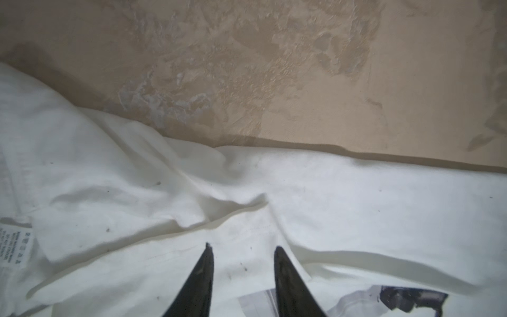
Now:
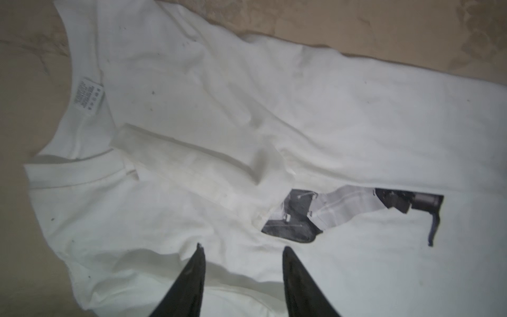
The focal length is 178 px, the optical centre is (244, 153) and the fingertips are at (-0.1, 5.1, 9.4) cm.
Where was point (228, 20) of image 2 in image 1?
[196, 120]
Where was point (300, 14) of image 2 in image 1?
[293, 102]
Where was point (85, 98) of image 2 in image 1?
[9, 249]
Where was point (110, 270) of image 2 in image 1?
out of view
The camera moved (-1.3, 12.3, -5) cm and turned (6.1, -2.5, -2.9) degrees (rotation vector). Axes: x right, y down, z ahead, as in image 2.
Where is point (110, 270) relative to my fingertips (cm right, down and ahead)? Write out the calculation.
Same point in image 1: out of view, so can't triangulate
Estimated depth ≈ 19.8 cm
Right of the camera ≈ -14.9 cm
Down from the camera ≈ 12.2 cm
Offset = (right, down, depth) − fingertips = (-14.9, 12.2, 19.8) − (-0.1, 5.1, 9.4) = (-14.8, 7.1, 10.4) cm
Would the fingertips close on that exact spot? no
